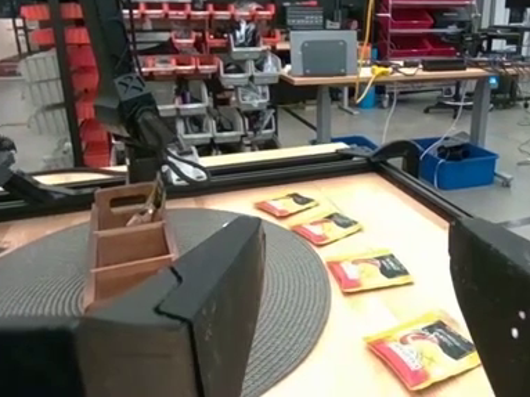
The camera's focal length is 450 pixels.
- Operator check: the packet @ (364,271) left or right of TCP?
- right
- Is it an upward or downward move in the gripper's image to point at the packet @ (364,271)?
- down
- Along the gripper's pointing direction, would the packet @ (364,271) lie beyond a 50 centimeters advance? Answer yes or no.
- no
